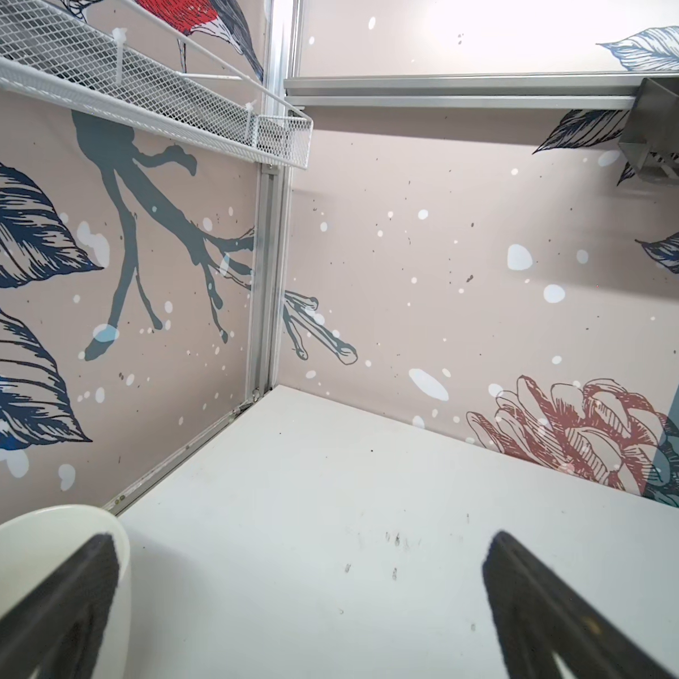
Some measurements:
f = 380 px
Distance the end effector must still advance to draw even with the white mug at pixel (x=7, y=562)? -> 0.062 m
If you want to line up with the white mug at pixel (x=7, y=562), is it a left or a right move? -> left
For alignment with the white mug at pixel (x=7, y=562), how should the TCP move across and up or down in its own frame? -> left 0.148 m, down 0.099 m
